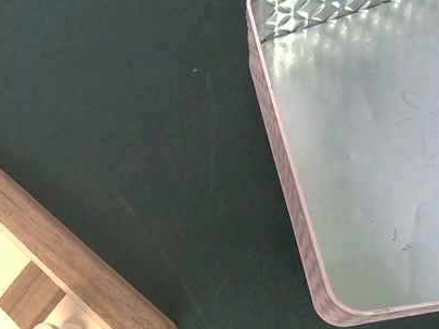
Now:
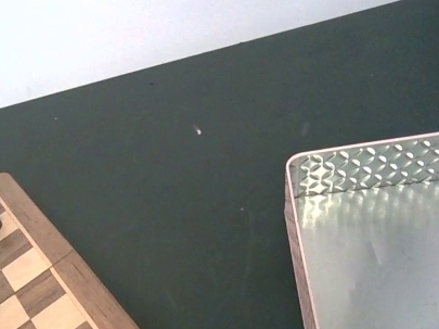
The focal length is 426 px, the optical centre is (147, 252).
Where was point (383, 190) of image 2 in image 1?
[373, 11]
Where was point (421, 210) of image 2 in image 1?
[424, 32]
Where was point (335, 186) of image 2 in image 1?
[312, 17]
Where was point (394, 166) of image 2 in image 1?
out of view
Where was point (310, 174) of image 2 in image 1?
[279, 6]
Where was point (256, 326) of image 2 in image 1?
[233, 225]
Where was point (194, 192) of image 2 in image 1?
[131, 57]
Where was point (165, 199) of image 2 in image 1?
[95, 73]
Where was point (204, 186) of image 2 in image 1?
[141, 45]
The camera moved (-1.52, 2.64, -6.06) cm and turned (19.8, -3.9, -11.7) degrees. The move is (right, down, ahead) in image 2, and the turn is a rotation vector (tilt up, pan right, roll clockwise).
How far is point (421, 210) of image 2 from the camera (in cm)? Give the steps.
Same point in image 1: (424, 32)
Lens distortion: small
Corrected for the turn = (424, 32) rotated by (-19.8, 3.9, 11.7) degrees = (464, 248)
Shift in x = 464 - 421 = 43 px
Pixels from centre = 464 - 147 = 317 px
Depth = (focal length * move right - pixels from centre * move ahead) / shift = (426 * (-1.52) - 317 * (-6.06)) / 43 = (-647.52 - (-1921.02)) / 43 = 1273.5 / 43 = 29.6 cm
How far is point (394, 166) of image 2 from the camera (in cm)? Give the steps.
Same point in image 1: out of view, so can't triangulate
Estimated depth: about 30.1 cm
